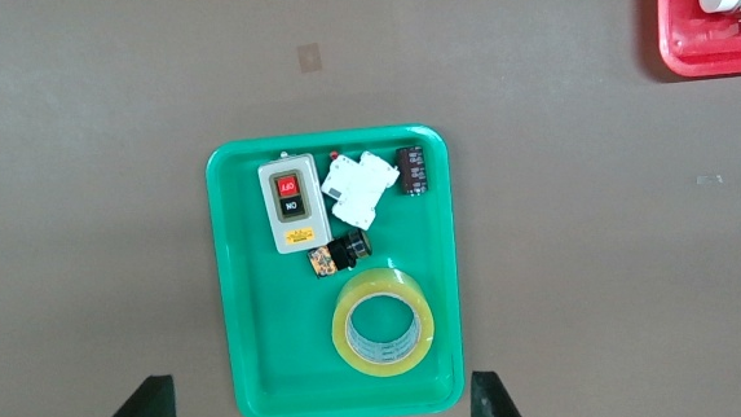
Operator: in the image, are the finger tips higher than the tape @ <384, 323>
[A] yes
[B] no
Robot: [B] no
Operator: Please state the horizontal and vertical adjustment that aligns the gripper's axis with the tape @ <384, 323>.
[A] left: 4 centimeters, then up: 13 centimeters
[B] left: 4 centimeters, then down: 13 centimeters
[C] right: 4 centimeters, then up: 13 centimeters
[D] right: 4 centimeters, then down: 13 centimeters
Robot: [D] right: 4 centimeters, then down: 13 centimeters
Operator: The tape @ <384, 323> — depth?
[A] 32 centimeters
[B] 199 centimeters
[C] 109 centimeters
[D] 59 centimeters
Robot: [D] 59 centimeters
